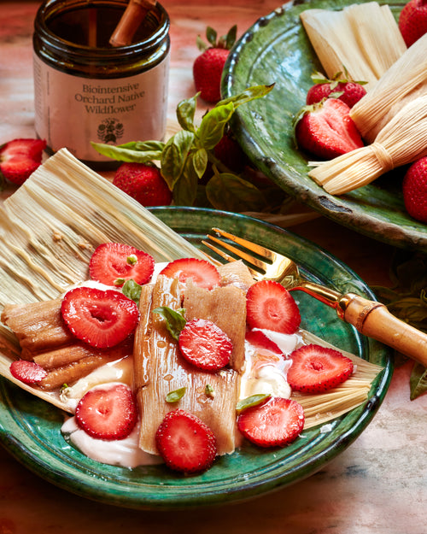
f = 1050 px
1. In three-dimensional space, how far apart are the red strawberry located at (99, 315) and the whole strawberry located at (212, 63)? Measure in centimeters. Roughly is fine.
Approximately 28 cm.
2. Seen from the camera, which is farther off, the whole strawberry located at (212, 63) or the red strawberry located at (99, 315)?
The whole strawberry.
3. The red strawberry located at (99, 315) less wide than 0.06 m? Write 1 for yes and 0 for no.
1
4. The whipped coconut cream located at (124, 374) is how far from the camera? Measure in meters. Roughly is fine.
Approximately 0.47 m.
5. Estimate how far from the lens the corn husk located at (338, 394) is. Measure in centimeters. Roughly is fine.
Approximately 46 cm.
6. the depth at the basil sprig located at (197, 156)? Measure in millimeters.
Approximately 575 mm.
